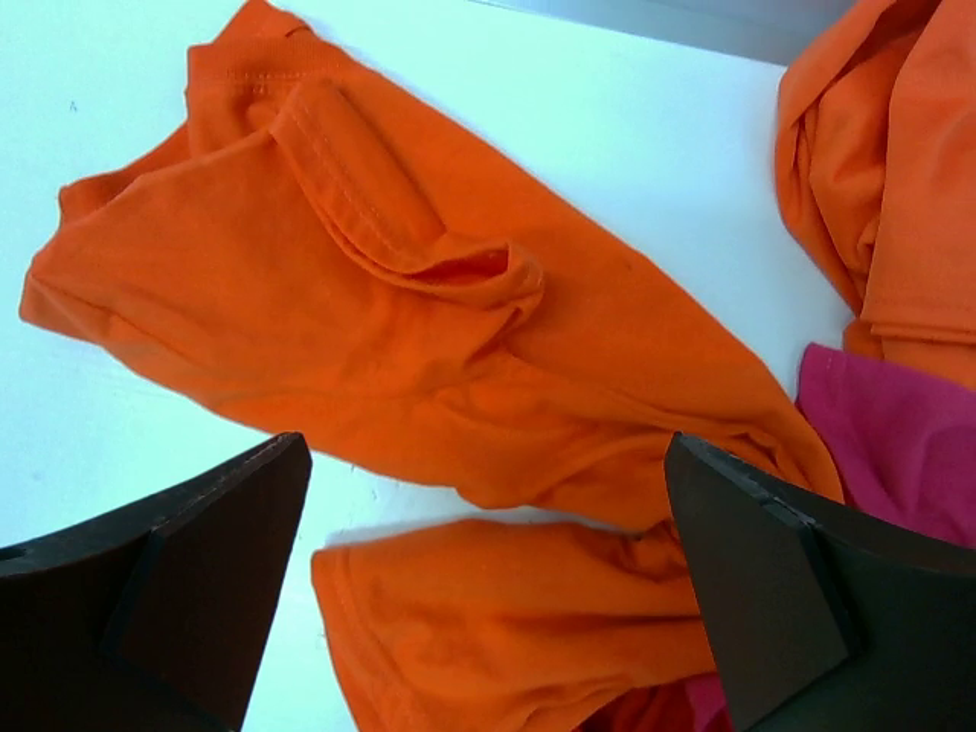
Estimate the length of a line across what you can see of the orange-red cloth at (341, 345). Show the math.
Actual size ≈ 33.7 cm
Endpoints: (137, 161), (701, 671)
Size in pixels = √((701 − 137)² + (671 − 161)²) = 760 px
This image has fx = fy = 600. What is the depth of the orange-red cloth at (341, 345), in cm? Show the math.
Distance = focal length × actual size ÷ size in pixels = 600 × 33.7 ÷ 760 = 26.6 cm
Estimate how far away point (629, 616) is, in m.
0.25
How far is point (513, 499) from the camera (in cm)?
25.6
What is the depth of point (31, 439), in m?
0.28
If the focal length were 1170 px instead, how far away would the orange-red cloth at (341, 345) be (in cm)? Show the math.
Distance = focal length × actual size ÷ size in pixels = 1170 × 33.7 ÷ 760 = 51.9 cm
